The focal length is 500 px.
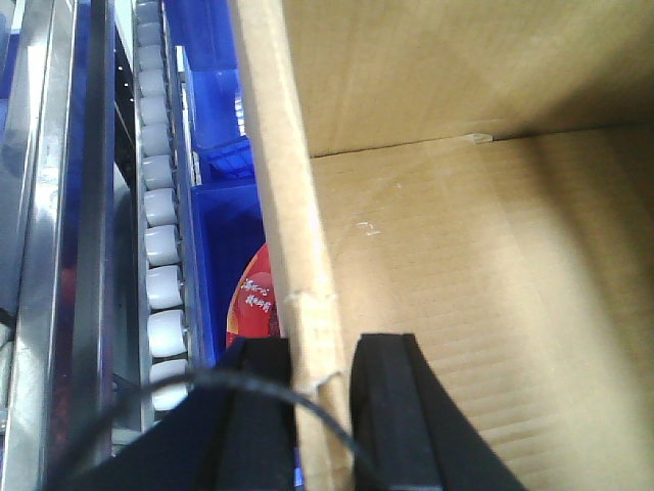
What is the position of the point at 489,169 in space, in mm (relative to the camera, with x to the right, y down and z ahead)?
(121, -37, 351)

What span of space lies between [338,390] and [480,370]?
232mm

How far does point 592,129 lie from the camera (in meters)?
0.38

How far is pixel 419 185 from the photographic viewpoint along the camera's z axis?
0.34 m

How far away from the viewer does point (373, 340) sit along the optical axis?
10.2cm

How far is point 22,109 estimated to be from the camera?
0.43 meters

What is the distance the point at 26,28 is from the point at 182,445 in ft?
1.70

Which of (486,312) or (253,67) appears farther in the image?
(486,312)

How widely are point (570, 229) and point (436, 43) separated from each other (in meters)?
0.17

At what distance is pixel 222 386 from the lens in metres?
0.09

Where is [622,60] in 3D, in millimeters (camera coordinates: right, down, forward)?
(178, -94, 295)

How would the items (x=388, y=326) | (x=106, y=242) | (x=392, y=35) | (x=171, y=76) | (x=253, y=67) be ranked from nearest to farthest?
(x=253, y=67) < (x=392, y=35) < (x=388, y=326) < (x=106, y=242) < (x=171, y=76)

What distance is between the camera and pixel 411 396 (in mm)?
87

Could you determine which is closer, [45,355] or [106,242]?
[45,355]

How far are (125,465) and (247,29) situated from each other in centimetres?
9.2

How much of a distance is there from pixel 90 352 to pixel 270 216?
317mm

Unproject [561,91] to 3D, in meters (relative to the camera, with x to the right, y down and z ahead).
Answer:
(0.152, -0.081, 0.315)

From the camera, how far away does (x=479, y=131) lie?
349 millimetres

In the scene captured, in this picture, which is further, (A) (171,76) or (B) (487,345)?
(A) (171,76)

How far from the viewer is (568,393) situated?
297 mm

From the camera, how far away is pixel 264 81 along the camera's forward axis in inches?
4.47

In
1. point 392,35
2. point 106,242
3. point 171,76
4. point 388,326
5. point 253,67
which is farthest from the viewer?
point 171,76

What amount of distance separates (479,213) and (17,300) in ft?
1.04
